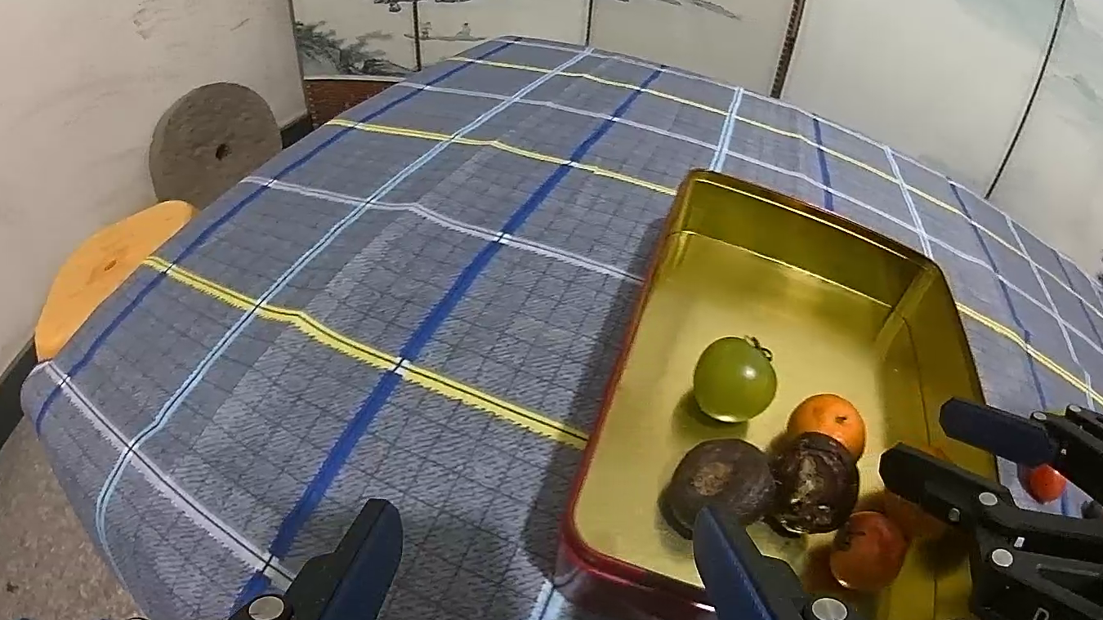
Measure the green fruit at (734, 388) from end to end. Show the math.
Real span: about 3.6 cm
Endpoints: (734, 336), (734, 421)
Apparent span = 421 - 336 = 85 px
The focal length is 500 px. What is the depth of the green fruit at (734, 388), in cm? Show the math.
Depth = focal length * real span / apparent span = 500 * 3.6 / 85 = 21.2 cm
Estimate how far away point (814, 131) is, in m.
0.468
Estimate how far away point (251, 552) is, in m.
0.166
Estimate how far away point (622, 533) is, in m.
0.183
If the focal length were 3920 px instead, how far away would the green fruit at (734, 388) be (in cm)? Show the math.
Depth = focal length * real span / apparent span = 3920 * 3.6 / 85 = 166.0 cm
